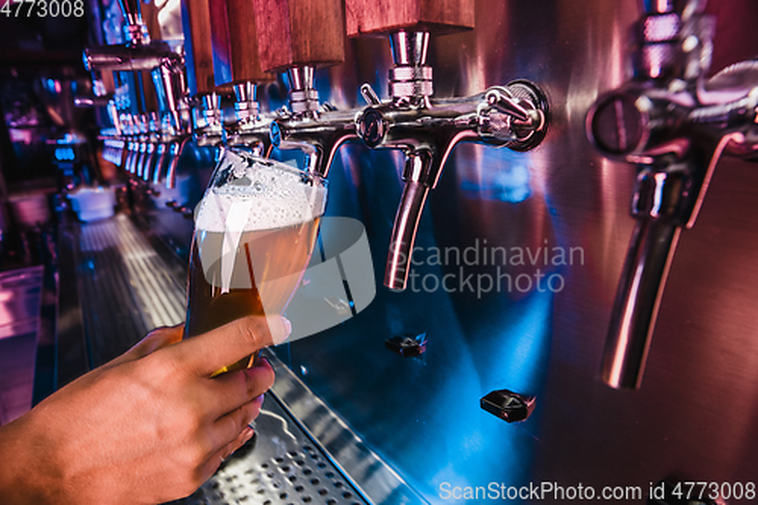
> Would the beer glass near [250, 241] go between two walls 20 cm apart?
yes
> What width must the gripper clear to close on the tap spout near [655, 252]?
1.8 cm, roughly.
> What distance is the tap spout near [655, 252] from the camera at?
It's roughly 27.1 cm from the lens.
> how far is the tap spout near [655, 252] from the beer glass near [250, 241] in real life
It comes to 24.3 cm.
